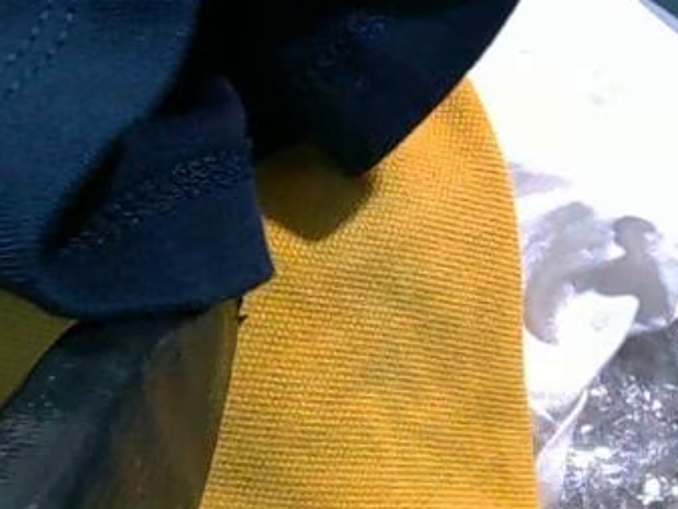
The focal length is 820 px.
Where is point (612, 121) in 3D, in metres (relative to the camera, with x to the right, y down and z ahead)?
(0.056, -0.027, 0.161)

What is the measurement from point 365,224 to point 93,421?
0.06 metres

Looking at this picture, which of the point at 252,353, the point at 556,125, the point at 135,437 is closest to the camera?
the point at 135,437

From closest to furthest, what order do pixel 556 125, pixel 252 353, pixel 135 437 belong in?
pixel 135 437, pixel 252 353, pixel 556 125

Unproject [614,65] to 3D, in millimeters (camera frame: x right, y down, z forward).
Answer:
(60, -41, 170)

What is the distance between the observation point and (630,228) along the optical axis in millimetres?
158

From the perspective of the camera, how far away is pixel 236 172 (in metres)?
0.09

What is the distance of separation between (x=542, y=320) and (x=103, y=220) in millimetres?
108

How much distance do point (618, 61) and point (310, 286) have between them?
0.10 metres

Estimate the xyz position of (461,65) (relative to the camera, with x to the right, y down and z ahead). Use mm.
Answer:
(17, -25, 108)

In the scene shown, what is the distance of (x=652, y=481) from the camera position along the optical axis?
17.1 centimetres

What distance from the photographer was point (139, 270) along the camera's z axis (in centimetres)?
8.2

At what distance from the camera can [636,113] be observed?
0.539 ft

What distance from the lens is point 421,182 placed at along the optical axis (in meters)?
0.13

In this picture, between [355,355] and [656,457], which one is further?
[656,457]

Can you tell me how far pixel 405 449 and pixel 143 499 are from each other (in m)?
0.06

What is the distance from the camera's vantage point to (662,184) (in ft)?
0.52

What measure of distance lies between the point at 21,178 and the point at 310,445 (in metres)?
0.06

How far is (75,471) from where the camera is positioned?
0.210ft

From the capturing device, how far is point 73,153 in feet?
0.26

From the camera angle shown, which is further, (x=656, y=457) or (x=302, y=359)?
(x=656, y=457)

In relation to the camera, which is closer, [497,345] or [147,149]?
[147,149]
